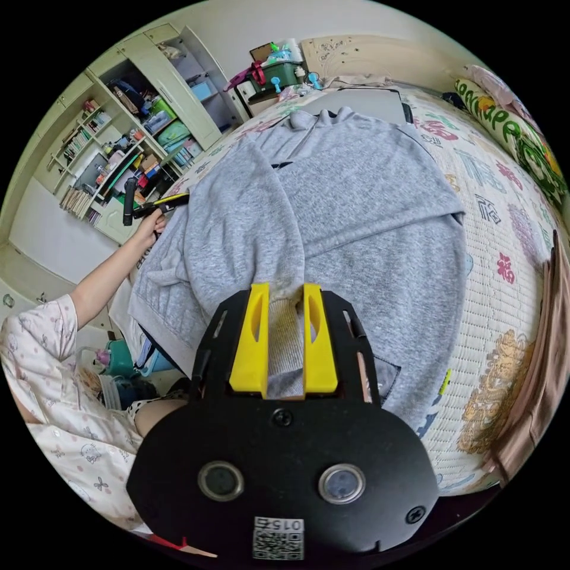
Work out how far the surface at (389, 219) is from the camera's viewpoint. I need it in cm.
21.4
Which is the more distant of the surface at (250, 386) and the surface at (390, 192)?
surface at (390, 192)
Does the surface at (208, 269) fall at a range of less than 10cm from the camera? Return a boolean.
False
How far apart are the surface at (208, 269) and the surface at (383, 194) in real space, point to point (cm)?
34.3
Identify whichever of the surface at (179, 390) and the surface at (383, 194) lies farther from the camera.
surface at (179, 390)
